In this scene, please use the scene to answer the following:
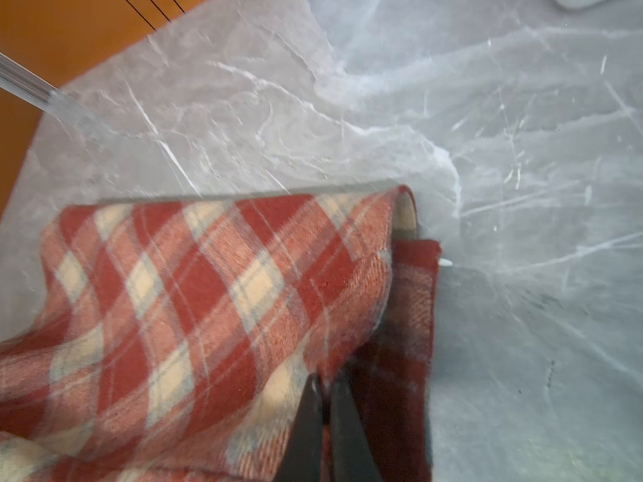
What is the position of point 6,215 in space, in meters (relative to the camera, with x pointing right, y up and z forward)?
(-0.563, 0.043, 0.495)

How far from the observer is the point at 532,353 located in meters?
0.142

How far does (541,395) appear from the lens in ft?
0.447

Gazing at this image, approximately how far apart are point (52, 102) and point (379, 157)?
0.723 m

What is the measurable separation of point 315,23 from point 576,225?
293 millimetres

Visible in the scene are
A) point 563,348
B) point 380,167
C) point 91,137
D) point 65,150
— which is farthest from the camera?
point 65,150

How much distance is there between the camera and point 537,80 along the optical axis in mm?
176

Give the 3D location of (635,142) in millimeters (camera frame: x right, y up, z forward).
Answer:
(175, 51, 145)

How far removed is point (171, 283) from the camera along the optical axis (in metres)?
0.247

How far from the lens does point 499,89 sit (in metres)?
0.185

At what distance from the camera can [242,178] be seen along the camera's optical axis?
268 mm

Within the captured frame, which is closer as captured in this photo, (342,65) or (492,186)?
(492,186)

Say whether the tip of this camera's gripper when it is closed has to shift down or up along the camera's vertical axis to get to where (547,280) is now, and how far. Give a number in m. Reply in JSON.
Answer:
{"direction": "up", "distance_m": 0.027}

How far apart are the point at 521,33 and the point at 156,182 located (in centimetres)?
37.5

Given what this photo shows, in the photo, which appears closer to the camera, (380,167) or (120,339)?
(380,167)

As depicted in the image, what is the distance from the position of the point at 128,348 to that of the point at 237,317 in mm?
127

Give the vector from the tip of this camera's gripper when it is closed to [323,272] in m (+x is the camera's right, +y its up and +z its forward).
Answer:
(0.000, 0.028, 0.094)

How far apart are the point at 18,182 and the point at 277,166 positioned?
1.930 ft

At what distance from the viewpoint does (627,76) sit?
15.5 centimetres

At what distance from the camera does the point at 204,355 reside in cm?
21.8

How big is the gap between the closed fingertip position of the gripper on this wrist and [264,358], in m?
0.113

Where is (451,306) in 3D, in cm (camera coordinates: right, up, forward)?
(7.9, -3.7, 16.3)

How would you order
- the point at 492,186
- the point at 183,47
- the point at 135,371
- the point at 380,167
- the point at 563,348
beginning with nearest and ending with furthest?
the point at 563,348, the point at 492,186, the point at 380,167, the point at 135,371, the point at 183,47

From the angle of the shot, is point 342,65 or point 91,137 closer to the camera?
point 342,65

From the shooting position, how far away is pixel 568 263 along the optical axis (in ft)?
0.474

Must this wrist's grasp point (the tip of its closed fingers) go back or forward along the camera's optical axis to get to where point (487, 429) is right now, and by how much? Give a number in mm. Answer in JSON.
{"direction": "forward", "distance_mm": 46}

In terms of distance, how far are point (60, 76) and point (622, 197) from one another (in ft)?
2.972
